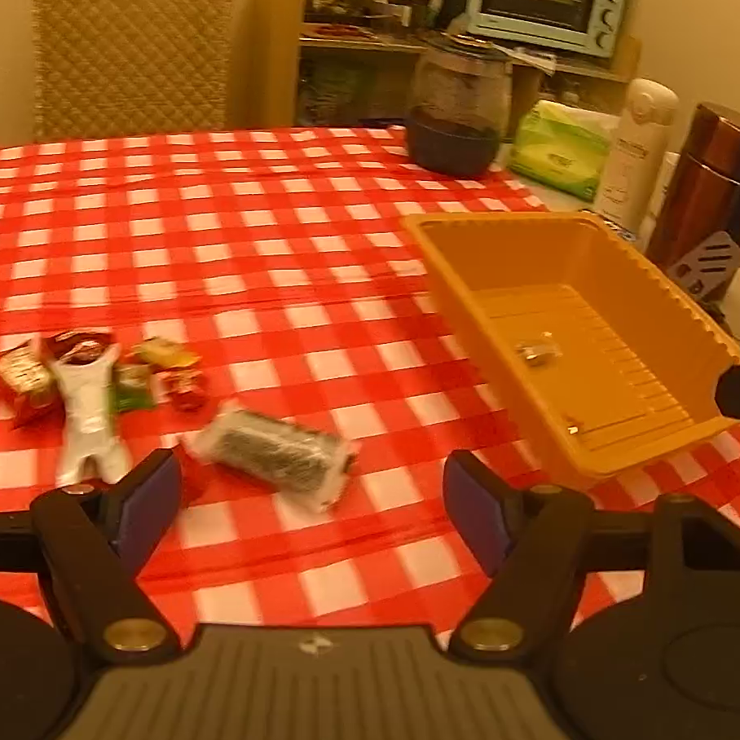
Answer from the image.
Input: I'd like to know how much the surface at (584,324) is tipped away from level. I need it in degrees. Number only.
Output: 3
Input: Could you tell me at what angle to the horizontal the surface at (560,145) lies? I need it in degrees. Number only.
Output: 63
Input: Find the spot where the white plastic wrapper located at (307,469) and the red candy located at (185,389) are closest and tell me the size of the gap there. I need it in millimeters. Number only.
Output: 21
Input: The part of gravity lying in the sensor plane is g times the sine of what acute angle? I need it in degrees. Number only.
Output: 49
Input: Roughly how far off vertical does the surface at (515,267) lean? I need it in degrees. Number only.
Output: 15
